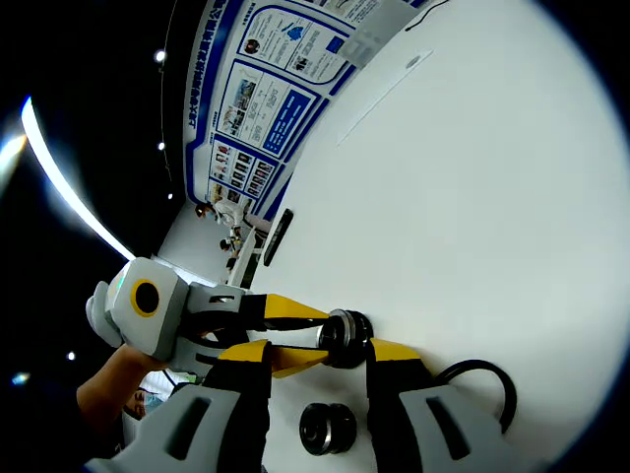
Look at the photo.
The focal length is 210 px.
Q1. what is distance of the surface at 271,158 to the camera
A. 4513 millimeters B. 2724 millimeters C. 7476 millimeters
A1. B

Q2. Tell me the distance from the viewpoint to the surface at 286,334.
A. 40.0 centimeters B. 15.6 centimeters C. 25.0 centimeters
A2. C

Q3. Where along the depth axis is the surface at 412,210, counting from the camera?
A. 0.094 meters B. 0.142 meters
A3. B

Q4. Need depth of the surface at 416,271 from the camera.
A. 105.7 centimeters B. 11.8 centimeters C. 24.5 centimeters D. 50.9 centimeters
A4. B

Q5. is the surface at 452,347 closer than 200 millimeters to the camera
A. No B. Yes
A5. B

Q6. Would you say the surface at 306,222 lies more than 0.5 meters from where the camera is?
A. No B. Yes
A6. A

